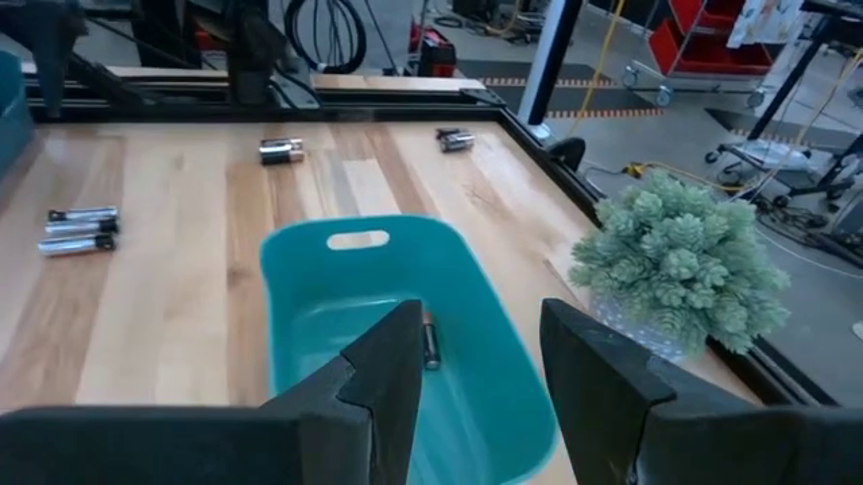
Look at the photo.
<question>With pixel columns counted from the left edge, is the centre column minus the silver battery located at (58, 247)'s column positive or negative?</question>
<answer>Positive.</answer>
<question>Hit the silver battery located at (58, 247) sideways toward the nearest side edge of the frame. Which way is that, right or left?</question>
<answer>Left.</answer>
